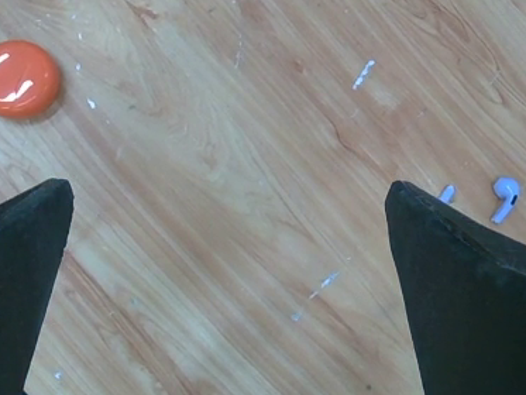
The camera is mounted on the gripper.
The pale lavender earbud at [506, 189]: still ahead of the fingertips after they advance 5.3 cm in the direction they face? Yes.
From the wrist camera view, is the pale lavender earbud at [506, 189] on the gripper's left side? No.
